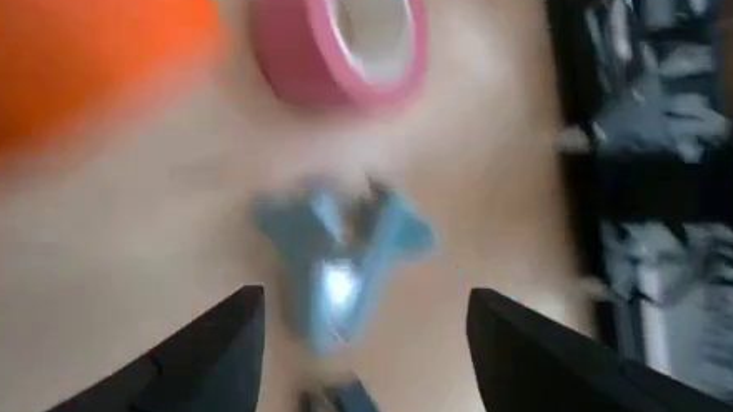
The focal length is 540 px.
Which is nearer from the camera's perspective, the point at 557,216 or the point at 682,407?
the point at 682,407

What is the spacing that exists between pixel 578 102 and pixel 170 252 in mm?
309

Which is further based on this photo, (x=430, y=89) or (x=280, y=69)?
(x=430, y=89)

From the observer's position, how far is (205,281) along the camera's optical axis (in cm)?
14.8

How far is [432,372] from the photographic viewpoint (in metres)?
0.238

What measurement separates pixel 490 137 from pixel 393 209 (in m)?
0.131

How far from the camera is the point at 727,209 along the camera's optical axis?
35.2 centimetres

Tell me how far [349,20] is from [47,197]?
0.401 ft

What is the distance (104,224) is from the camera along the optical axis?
0.414 feet

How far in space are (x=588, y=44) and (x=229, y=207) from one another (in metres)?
0.295

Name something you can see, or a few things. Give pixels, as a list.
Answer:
- pink ring [342,12]

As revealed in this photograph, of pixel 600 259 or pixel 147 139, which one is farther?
pixel 600 259

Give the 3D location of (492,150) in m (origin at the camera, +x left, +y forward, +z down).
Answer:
(-0.065, 0.291, -0.029)

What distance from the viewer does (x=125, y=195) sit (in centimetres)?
13.1

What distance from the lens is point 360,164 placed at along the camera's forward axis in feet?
0.671

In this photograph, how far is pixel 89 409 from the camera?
5.7 centimetres

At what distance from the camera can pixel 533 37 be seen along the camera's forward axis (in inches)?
13.43

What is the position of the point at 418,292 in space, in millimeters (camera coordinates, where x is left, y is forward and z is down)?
(-22, 232, 37)
